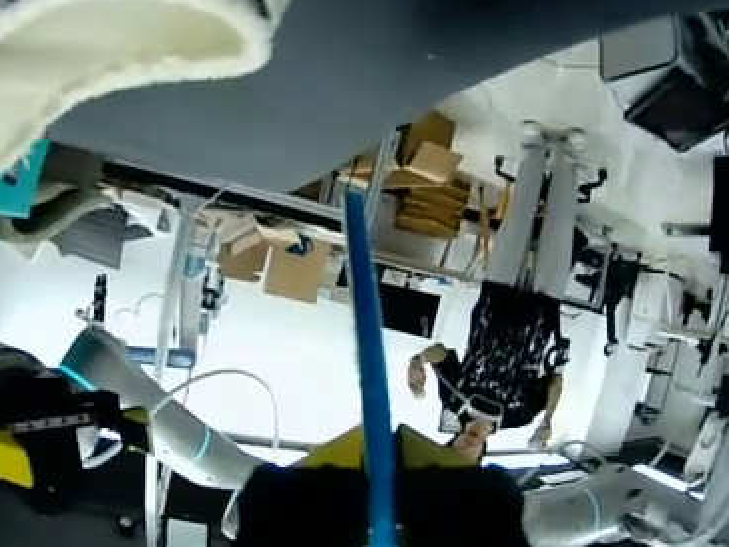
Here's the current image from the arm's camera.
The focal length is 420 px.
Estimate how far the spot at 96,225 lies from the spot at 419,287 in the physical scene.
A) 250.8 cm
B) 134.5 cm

A

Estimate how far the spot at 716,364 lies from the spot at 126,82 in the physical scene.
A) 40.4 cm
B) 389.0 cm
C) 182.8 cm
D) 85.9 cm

B

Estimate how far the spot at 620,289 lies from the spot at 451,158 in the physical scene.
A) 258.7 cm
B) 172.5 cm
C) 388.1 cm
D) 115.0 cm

A

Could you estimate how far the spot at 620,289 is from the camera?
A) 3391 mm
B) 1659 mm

A

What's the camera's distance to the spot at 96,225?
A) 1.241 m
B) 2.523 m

B

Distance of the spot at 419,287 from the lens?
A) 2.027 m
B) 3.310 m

B

